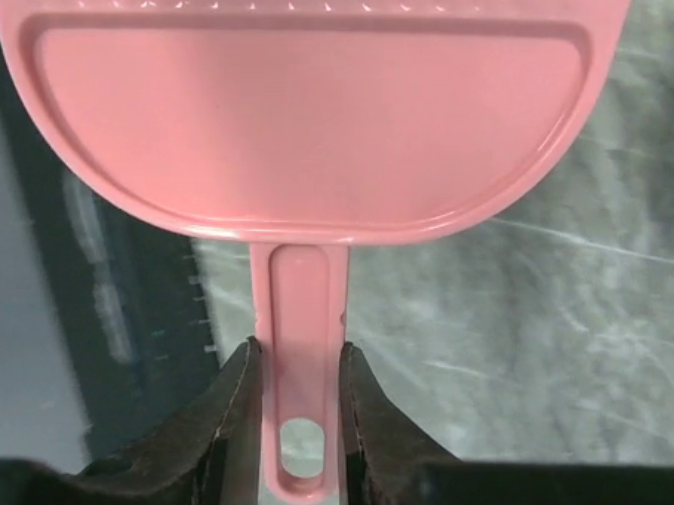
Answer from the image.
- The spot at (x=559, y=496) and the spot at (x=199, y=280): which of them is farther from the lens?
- the spot at (x=199, y=280)
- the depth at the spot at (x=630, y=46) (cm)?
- approx. 23.0 cm
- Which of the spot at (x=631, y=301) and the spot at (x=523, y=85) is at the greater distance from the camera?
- the spot at (x=631, y=301)
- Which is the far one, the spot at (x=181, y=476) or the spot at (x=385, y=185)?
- the spot at (x=385, y=185)
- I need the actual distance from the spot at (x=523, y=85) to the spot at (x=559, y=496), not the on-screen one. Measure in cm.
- approx. 9.6 cm
